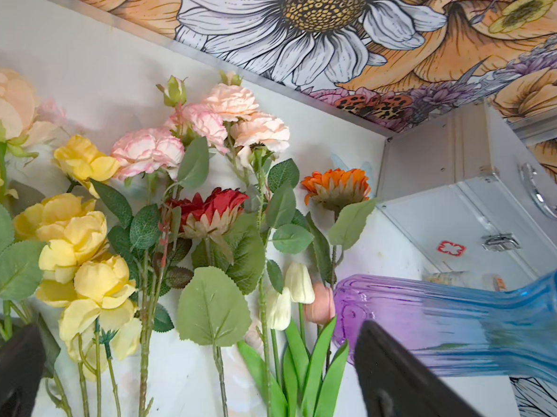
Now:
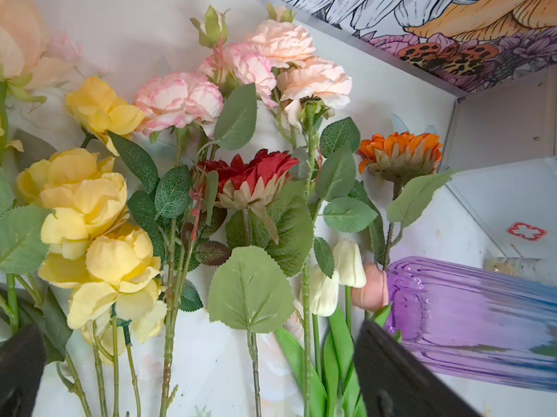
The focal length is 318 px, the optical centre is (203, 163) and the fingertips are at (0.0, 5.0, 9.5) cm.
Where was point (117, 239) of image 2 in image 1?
[100, 262]
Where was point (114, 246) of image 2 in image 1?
[98, 268]
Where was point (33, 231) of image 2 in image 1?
[30, 261]
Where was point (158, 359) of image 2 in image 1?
[135, 376]
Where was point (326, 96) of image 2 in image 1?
[269, 143]
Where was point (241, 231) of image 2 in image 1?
[204, 258]
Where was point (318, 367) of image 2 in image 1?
[278, 378]
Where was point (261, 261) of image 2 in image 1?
[221, 280]
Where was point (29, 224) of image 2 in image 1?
[27, 256]
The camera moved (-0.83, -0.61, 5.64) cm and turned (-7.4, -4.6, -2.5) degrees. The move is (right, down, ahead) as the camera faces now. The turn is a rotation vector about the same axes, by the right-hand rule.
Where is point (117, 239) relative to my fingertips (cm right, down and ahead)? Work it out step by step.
In image 1: (100, 262)
Lens distortion: small, but non-square pixels can throw off triangulation
Depth by eye ~ 17.7 cm
Right of the camera ~ -4.8 cm
Down from the camera ~ 4.0 cm
Offset = (right, down, depth) - fingertips = (-4.8, 4.0, 17.7) - (0.0, 5.0, 9.5) = (-4.8, -1.0, 8.2) cm
Is that point where the fingertips would close? no
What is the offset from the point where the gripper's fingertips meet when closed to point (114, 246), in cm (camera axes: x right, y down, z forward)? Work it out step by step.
In image 1: (98, 268)
Lens distortion: small
Corrected for the turn = (98, 268) rotated by (7.4, 4.6, 2.5) degrees = (125, 218)
Shift in y = 218 - 246 = -28 px
Pixels from centre = 218 - 163 = 55 px
Depth = (focal length * move down - pixels from centre * move ahead) / shift = (318 * (-0.61) - 55 * 5.64) / (-28) = (-193.98 - 310.2) / (-28) = -504.18 / (-28) = 18.0 cm
Right of the camera ~ -5.0 cm
Down from the camera ~ 4.4 cm
Offset = (right, down, depth) - fingertips = (-5.0, 4.4, 18.0) - (0.0, 5.0, 9.5) = (-5.0, -0.6, 8.5) cm
Is that point where the fingertips would close? no
